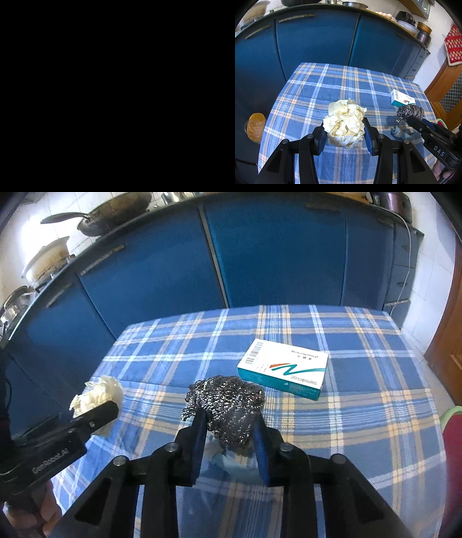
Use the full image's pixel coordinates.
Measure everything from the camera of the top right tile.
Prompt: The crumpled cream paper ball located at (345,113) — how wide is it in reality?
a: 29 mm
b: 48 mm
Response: b: 48 mm

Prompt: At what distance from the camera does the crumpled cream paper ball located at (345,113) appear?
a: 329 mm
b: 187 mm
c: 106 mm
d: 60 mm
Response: c: 106 mm

